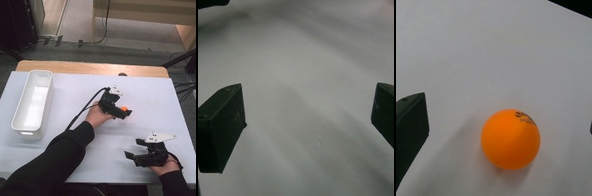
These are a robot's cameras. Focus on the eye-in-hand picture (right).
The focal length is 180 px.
Width of the orange ping-pong ball located at 510,138 greater than 20mm? Answer: yes
